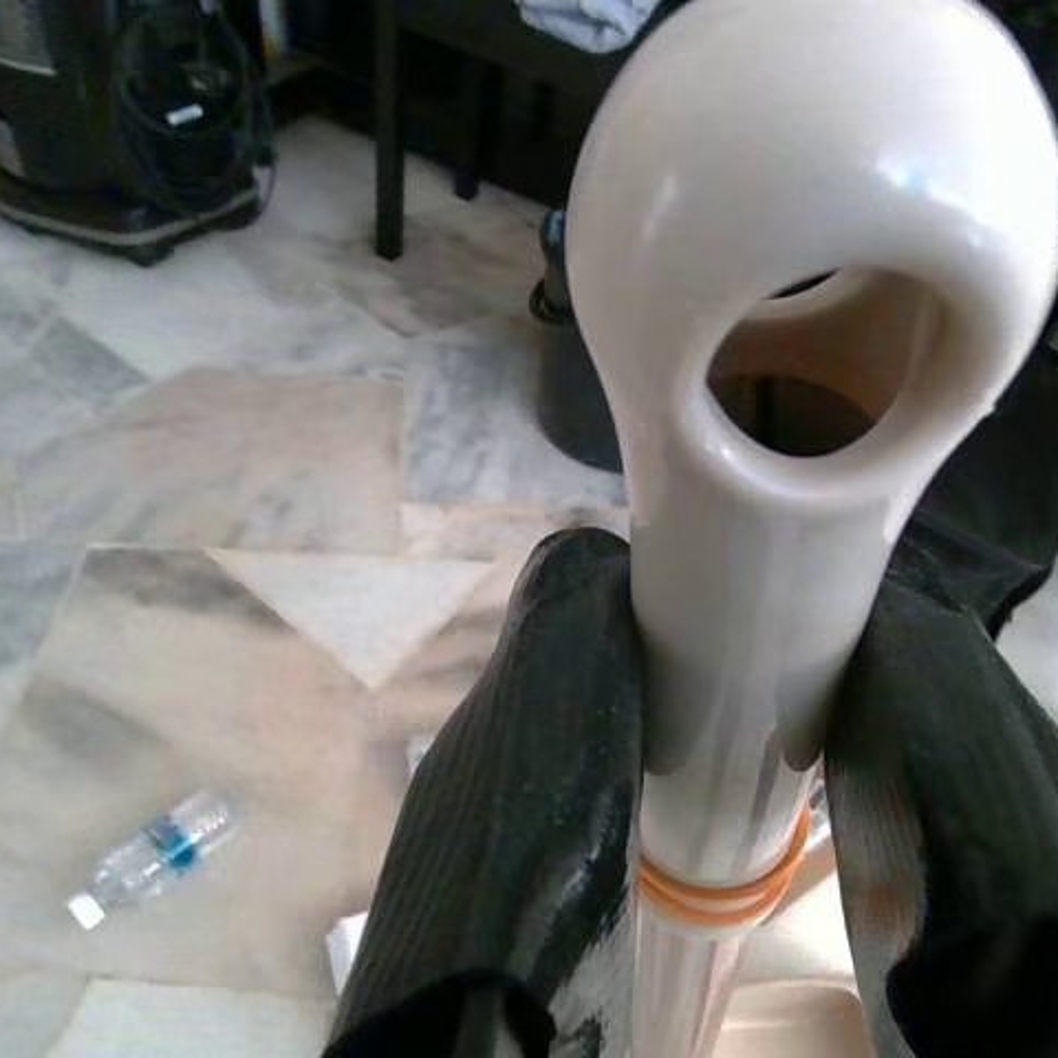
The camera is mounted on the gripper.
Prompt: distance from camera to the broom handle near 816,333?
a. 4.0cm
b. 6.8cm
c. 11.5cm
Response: b. 6.8cm

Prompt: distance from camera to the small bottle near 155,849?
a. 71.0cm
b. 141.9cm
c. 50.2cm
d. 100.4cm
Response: a. 71.0cm

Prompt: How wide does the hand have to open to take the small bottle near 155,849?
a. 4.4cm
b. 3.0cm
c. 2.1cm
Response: a. 4.4cm

